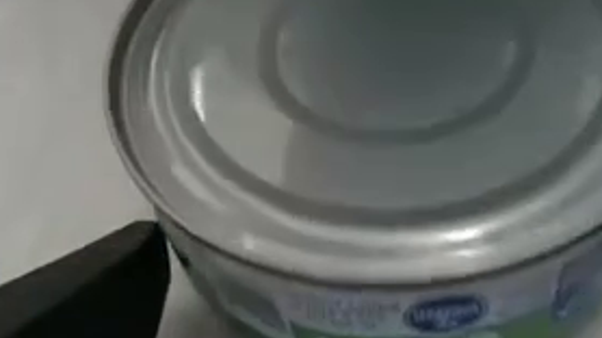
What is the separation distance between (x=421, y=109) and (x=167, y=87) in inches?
1.27

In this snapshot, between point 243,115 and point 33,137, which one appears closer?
point 243,115

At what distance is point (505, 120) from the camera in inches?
3.18

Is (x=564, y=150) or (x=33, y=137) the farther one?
(x=33, y=137)

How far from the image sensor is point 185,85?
0.09 m

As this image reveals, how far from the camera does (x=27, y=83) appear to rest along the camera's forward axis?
0.513 feet

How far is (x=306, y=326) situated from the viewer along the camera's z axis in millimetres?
83

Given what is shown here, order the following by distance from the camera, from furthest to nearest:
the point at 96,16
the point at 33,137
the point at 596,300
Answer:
the point at 96,16
the point at 33,137
the point at 596,300

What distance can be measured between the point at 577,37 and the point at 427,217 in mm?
33

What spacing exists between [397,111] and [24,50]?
11.0cm

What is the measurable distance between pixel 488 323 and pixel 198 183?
3.7 centimetres

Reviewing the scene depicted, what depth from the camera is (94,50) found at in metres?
0.16

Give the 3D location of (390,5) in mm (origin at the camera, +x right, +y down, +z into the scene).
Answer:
(13, -23, 96)

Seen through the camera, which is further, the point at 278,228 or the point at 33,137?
the point at 33,137

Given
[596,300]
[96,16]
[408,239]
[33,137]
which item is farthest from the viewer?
[96,16]

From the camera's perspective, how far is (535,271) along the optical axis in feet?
0.24

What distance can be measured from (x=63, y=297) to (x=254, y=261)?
0.072ft

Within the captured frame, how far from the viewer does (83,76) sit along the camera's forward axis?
15.5cm

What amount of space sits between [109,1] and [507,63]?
116mm

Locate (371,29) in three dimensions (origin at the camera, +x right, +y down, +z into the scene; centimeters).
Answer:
(1.0, -1.9, 9.4)

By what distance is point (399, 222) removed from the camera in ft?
0.25

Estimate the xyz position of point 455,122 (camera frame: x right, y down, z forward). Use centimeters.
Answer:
(1.9, -0.6, 8.2)

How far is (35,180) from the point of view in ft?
0.45
